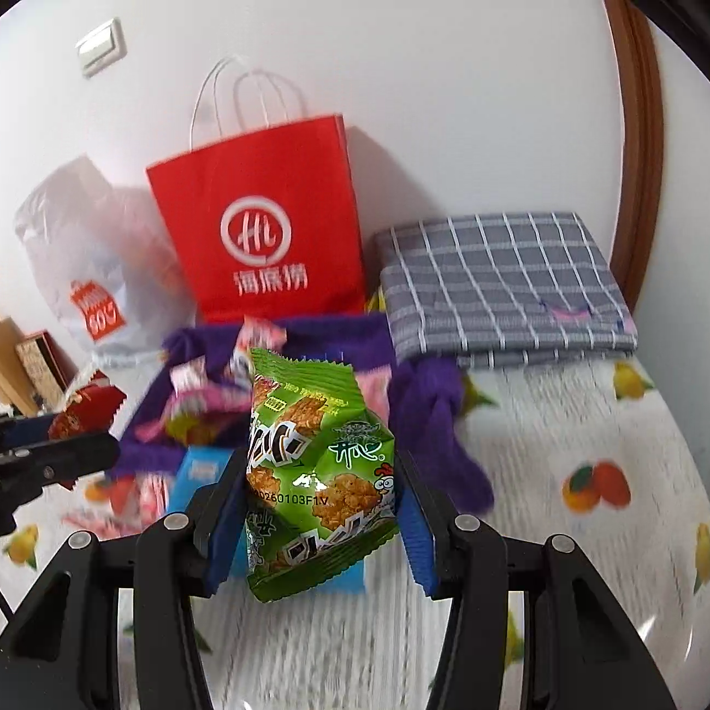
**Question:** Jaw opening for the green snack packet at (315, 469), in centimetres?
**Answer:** The green snack packet at (315, 469): about 4.4 cm.

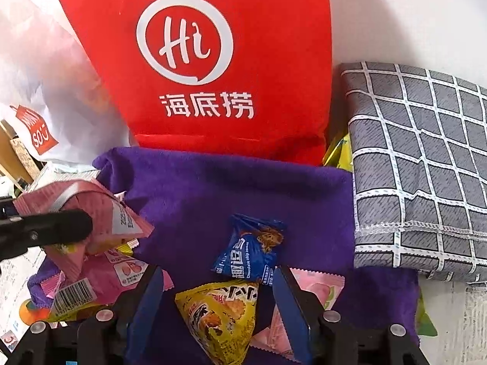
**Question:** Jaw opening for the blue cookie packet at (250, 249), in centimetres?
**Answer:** The blue cookie packet at (250, 249): about 4.2 cm.

